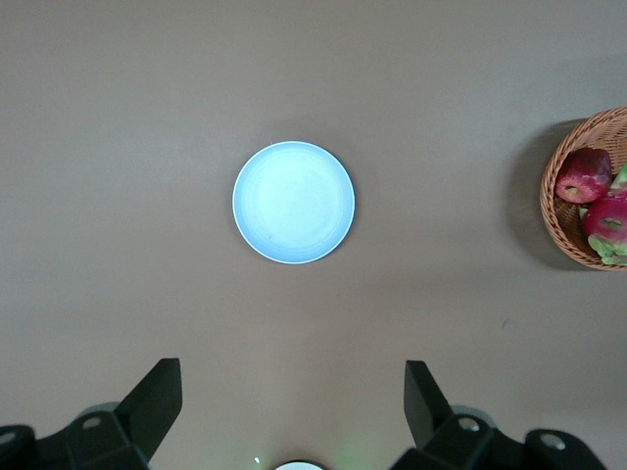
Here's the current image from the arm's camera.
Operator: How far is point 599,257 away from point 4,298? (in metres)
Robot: 1.012
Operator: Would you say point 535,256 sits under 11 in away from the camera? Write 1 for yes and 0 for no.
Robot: 0
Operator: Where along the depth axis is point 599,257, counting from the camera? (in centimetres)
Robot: 58.7
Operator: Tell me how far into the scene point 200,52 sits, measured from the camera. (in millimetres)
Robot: 611
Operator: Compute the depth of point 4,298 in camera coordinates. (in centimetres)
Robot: 68.0
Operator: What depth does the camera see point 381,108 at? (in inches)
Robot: 24.2
